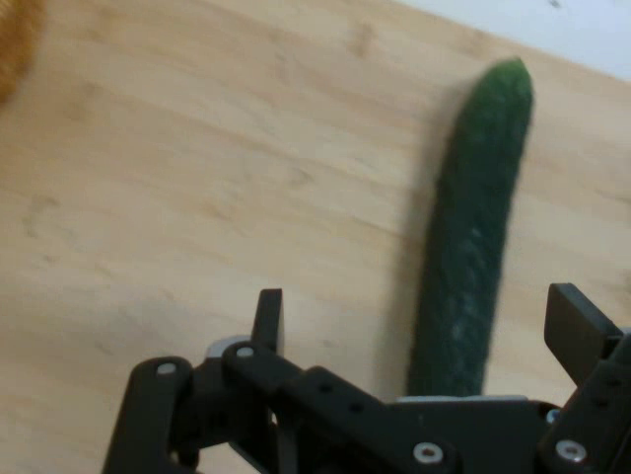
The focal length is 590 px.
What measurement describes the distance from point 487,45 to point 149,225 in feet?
0.730

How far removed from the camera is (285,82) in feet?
1.104

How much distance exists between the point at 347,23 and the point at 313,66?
3.7 cm

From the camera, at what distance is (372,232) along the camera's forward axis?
0.313 m

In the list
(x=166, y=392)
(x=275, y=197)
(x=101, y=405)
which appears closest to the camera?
(x=166, y=392)

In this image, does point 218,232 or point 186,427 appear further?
point 218,232

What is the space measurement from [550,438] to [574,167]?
0.273 meters

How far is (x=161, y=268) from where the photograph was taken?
0.295 metres

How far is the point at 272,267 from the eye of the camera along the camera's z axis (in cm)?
30.2

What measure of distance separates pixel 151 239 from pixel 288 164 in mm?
81

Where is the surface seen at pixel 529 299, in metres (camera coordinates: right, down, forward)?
(0.110, 0.033, 0.310)

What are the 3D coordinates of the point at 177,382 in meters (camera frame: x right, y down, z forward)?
(-0.029, 0.030, 0.124)

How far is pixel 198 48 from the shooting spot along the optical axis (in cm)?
33.7

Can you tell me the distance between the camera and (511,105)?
0.317m

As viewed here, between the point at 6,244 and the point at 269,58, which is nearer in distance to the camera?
the point at 6,244

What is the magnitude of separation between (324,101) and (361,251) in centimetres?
9.0

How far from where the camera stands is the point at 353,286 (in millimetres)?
303

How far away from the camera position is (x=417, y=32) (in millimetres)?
356

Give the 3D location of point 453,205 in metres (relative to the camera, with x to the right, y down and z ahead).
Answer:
(0.070, -0.016, 0.305)

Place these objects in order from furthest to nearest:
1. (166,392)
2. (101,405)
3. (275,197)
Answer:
(275,197) > (101,405) > (166,392)

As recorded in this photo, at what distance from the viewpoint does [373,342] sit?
0.295m

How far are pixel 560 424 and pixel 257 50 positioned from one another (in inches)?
11.27
